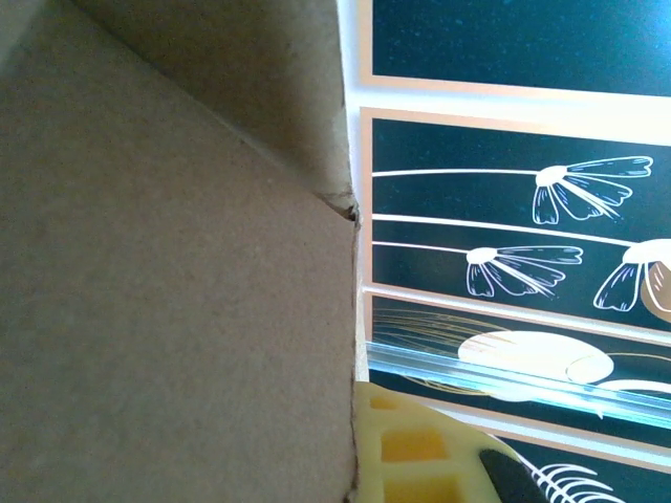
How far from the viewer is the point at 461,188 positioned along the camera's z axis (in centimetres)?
41.4

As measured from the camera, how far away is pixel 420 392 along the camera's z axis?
2.681 ft

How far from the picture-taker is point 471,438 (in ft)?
0.222

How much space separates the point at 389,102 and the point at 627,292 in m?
0.387

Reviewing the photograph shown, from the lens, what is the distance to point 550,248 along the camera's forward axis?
1.516ft

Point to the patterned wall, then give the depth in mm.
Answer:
(503, 53), 292 mm

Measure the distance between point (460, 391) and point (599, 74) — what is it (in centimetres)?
65.9

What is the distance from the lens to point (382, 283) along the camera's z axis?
24.48 inches

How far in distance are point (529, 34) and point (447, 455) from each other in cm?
30.1

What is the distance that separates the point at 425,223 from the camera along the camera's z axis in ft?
1.565

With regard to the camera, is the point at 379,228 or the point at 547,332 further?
the point at 547,332

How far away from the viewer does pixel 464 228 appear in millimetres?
468

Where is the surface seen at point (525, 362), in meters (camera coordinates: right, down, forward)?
(0.347, 0.195, 0.744)

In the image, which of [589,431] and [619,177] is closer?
[619,177]

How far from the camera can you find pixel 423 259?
54.1 cm

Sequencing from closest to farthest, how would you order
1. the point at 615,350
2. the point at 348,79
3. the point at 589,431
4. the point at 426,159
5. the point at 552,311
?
the point at 348,79 < the point at 426,159 < the point at 552,311 < the point at 615,350 < the point at 589,431

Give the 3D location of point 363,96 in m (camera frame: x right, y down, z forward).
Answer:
(0.025, -0.132, 0.348)

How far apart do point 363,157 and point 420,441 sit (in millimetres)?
358
